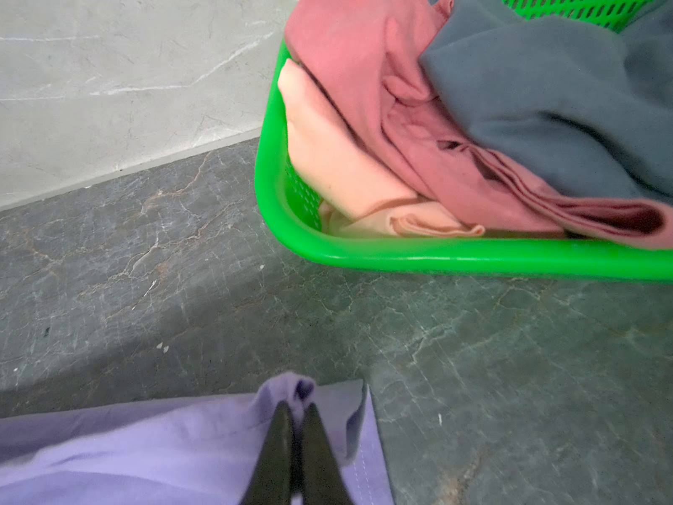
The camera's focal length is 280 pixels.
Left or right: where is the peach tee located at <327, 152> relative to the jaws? right
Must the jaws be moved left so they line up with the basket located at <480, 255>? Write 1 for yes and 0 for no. 0
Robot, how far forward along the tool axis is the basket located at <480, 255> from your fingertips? roughly 2 inches
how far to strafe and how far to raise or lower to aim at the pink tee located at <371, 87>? right by 2 inches, up by 4 inches
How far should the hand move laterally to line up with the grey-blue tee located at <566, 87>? right by 6 inches
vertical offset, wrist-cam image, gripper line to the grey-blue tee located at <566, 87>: up by 4 inches
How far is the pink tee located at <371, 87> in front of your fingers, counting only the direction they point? roughly 5 inches
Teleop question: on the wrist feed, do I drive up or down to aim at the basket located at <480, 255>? up
